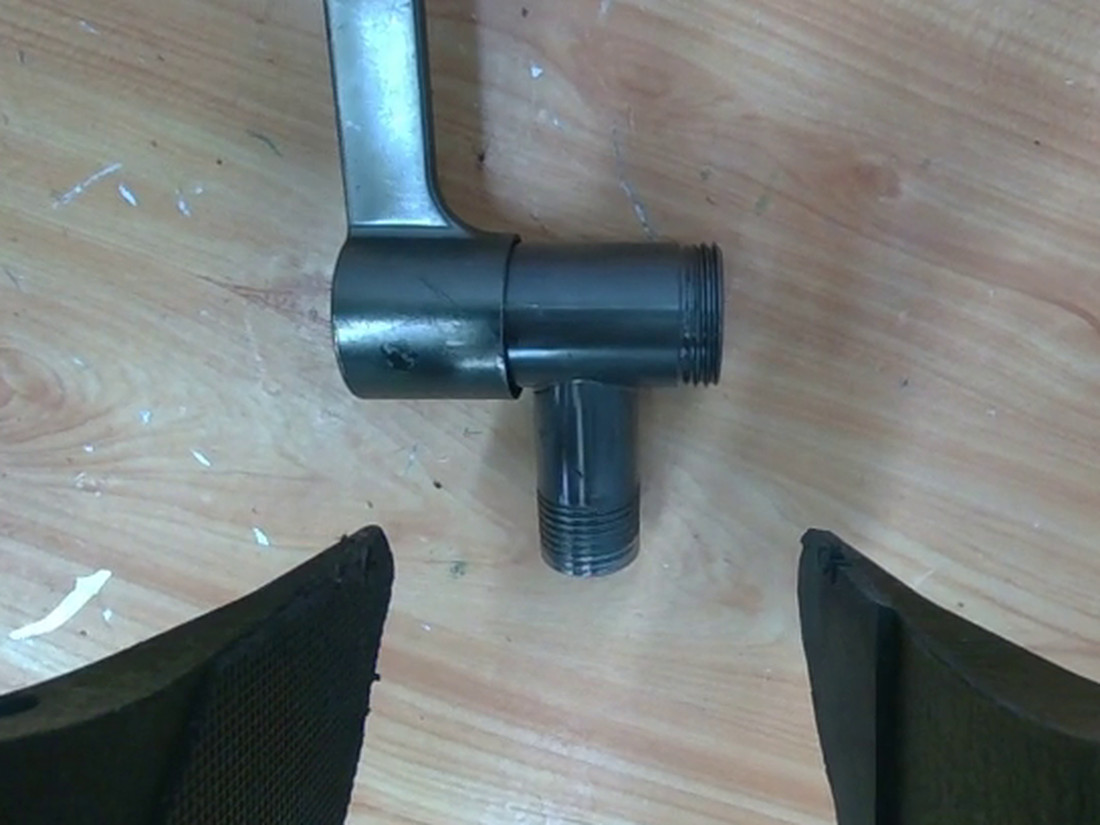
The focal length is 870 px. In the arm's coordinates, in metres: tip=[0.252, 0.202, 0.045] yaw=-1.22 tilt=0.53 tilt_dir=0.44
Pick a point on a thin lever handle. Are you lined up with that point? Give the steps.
Thin lever handle: pixel (374, 11)
Spot straight below the gripper: (604, 517)
Gap right in the image ≈ -0.035 m
Gap up in the image ≈ 0.086 m
Image right, in the arm's axes = (cos(yaw), sin(yaw)) = (cos(-1.22), sin(-1.22)) = (0.344, -0.939)
Image up, in the arm's axes = (-sin(yaw), cos(yaw)) = (0.939, 0.344)
Move = gap right · image right + gap up · image up = -0.035 · (0.344, -0.939) + 0.086 · (0.939, 0.344) = (0.069, 0.062) m
New position = tip + move = (0.252, 0.202) + (0.069, 0.062) = (0.321, 0.264) m
Distance to move = √(0.069² + 0.062²) = 0.093 m
Lined up (within 0.02 m)? 0.093 ≥ 0.02, so no
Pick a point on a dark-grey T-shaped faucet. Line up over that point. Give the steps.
Dark-grey T-shaped faucet: pixel (477, 317)
Spot straight below the gripper: (604, 517)
Gap right in the image ≈ -0.019 m
Gap up in the image ≈ 0.040 m
Image right, in the arm's axes = (cos(yaw), sin(yaw)) = (cos(-1.22), sin(-1.22)) = (0.344, -0.939)
Image up, in the arm's axes = (-sin(yaw), cos(yaw)) = (0.939, 0.344)
Move = gap right · image right + gap up · image up = -0.019 · (0.344, -0.939) + 0.040 · (0.939, 0.344) = (0.031, 0.032) m
New position = tip + move = (0.252, 0.202) + (0.031, 0.032) = (0.283, 0.234) m
Distance to move = √(0.031² + 0.032²) = 0.045 m
Lined up before the move (within 0.02 m)? 0.045 ≥ 0.02, so no
